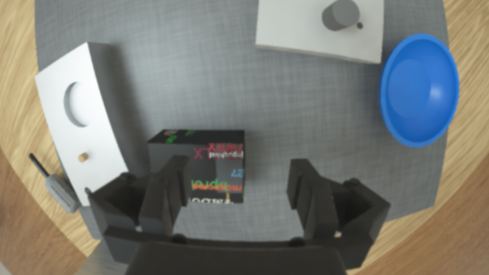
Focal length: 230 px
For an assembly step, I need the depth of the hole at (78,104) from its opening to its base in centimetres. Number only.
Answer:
0.8
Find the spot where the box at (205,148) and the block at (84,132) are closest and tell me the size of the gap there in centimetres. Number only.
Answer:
1.5
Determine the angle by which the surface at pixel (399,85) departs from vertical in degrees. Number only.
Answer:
90
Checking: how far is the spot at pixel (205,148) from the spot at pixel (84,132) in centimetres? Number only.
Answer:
10.2
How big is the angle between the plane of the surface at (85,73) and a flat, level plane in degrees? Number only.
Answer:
0
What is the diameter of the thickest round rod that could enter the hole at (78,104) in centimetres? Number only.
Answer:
3.7
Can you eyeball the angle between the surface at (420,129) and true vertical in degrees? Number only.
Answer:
41
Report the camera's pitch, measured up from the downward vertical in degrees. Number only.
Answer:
18
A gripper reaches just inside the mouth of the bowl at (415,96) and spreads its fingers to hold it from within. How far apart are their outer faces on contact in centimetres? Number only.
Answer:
8.4
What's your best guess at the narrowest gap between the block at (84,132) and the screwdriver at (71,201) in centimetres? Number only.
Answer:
3.1
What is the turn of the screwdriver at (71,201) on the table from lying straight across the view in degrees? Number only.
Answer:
43
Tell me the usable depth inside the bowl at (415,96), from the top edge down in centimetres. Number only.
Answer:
2.1
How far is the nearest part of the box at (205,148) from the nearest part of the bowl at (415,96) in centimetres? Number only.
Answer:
10.4
